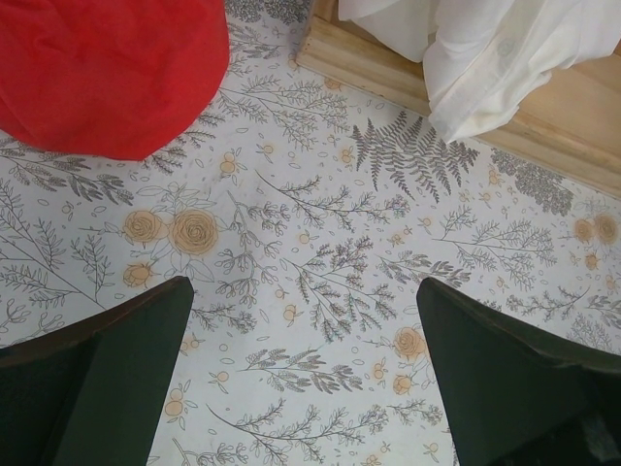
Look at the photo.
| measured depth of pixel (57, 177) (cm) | 29 |
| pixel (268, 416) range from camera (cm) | 31 |
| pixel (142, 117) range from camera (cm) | 29 |
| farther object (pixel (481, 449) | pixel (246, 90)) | pixel (246, 90) |
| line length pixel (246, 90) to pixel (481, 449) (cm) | 34 |
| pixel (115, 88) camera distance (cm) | 28 |
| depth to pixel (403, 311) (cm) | 36 |
